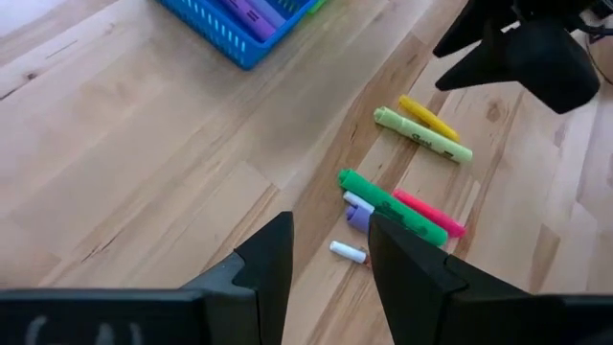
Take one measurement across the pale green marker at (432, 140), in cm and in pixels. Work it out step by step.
Actual size ≈ 12.2 cm
Edges: (374, 111), (470, 159)
Size in pixels = √((470 − 374)² + (159 − 111)²) = 107 px
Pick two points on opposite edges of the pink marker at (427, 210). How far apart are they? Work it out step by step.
Actual size ≈ 8.6 cm
Edges: (396, 189), (463, 235)
Size in pixels = √((463 − 396)² + (235 − 189)²) = 81 px
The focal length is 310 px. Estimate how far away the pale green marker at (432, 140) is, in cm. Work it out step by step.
Distance = focal length × actual size / size in pixels = 310 × 12.2 / 107 = 35.3 cm
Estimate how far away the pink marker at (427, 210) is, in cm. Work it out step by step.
Distance = focal length × actual size / size in pixels = 310 × 8.6 / 81 = 32.9 cm
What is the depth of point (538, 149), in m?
0.412
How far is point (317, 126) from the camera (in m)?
0.308
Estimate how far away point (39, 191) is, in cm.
21.6
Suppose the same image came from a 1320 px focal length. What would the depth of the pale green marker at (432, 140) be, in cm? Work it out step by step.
Distance = focal length × actual size / size in pixels = 1320 × 12.2 / 107 = 150.5 cm
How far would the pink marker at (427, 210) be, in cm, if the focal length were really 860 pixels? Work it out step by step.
Distance = focal length × actual size / size in pixels = 860 × 8.6 / 81 = 91.3 cm
